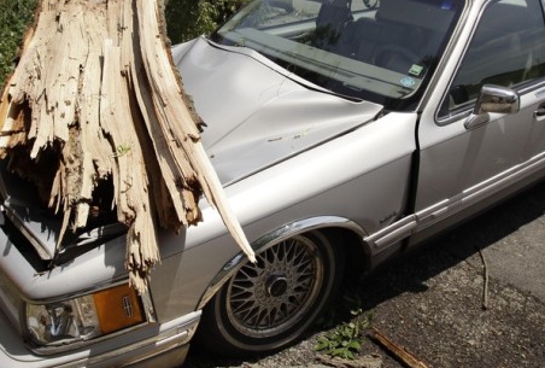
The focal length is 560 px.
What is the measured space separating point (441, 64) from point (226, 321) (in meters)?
1.69

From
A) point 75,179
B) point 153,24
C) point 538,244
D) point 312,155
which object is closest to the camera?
point 75,179

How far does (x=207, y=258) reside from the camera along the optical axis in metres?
2.29

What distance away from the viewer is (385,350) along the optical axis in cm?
296

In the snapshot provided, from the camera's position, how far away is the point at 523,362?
2.93m

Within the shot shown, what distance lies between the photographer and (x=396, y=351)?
292 centimetres

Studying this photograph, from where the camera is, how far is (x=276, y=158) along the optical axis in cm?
257

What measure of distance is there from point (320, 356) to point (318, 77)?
1.47 m

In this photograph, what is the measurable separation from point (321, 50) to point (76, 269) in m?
1.95

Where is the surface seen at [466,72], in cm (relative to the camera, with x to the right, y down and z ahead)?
(106, -61, 303)

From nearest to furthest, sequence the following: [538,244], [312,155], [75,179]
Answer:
[75,179] < [312,155] < [538,244]

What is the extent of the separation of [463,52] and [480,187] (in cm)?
83

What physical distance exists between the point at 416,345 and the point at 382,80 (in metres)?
1.40

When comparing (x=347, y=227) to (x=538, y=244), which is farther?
(x=538, y=244)

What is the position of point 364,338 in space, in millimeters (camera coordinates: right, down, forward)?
(484, 806, 3024)

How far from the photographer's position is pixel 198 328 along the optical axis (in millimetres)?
2576

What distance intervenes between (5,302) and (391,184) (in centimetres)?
181

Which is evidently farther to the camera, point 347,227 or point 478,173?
point 478,173

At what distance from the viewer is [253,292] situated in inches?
104

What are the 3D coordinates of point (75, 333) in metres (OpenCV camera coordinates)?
(-0.74, 0.55, 2.13)

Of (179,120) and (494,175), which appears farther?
(494,175)

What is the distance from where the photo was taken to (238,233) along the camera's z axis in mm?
2160

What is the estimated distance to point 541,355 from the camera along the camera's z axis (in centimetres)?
298
